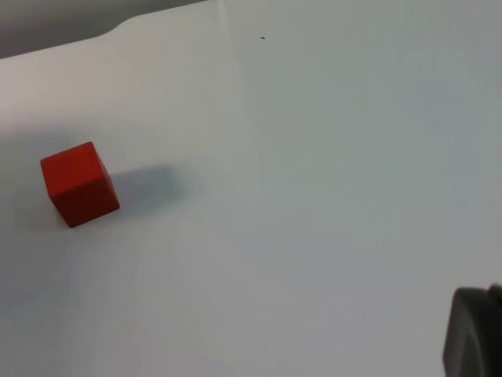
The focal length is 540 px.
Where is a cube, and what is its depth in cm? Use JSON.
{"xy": [80, 184], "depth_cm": 48.0}
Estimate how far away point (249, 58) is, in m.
0.660
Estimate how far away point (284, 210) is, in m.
0.502
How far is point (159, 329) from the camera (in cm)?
43.5
